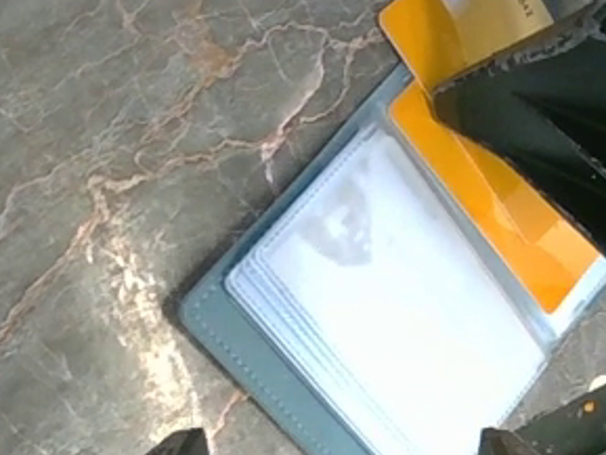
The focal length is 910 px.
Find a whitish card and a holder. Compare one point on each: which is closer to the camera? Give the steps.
Whitish card: pixel (395, 307), depth ≈ 26.5 cm
Holder: pixel (217, 317), depth ≈ 24.0 cm
Depths: 24.0 < 26.5
Closer to the camera: holder
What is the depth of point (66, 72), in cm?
22.1
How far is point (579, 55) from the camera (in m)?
0.212
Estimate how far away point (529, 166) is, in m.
0.251
